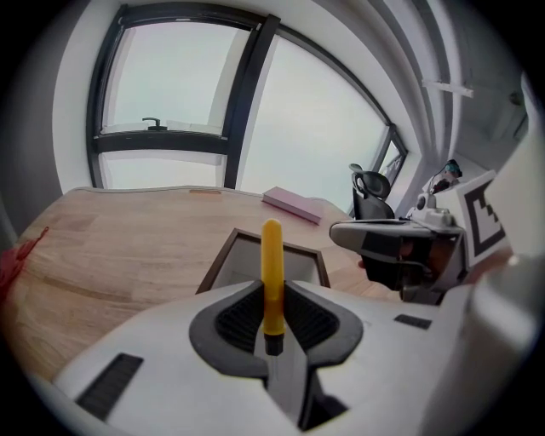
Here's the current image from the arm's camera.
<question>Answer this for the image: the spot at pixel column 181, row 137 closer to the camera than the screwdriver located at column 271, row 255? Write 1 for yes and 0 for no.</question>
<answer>0</answer>
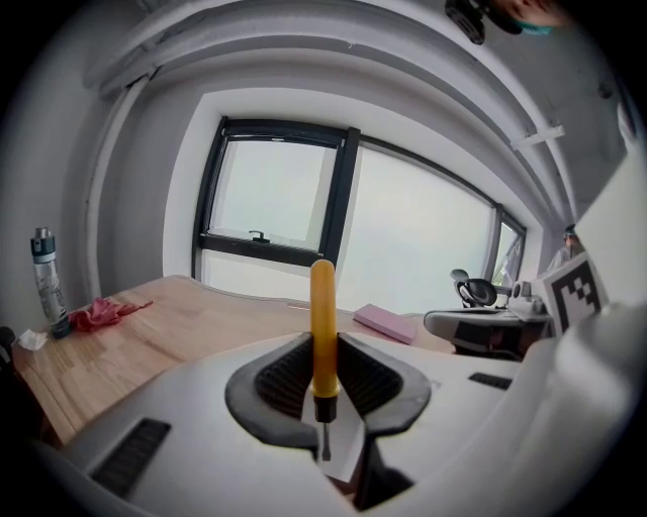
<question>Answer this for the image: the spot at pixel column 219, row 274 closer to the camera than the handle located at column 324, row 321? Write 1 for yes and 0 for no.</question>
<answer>0</answer>
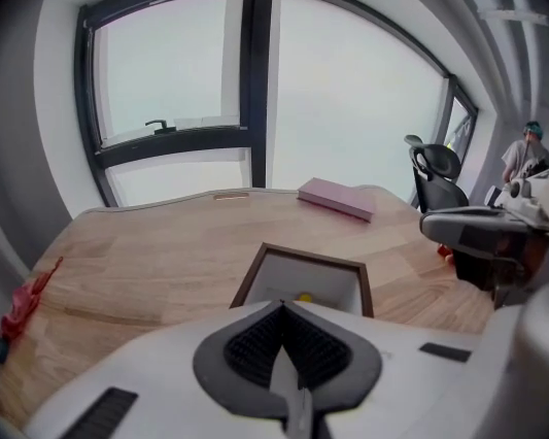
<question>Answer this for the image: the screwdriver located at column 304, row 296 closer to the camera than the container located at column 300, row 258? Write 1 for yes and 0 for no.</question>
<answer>0</answer>
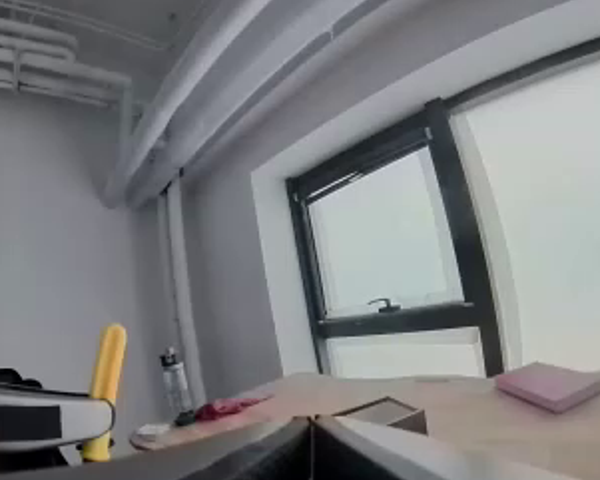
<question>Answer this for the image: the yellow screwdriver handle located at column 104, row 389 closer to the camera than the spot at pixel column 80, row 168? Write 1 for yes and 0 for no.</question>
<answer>1</answer>
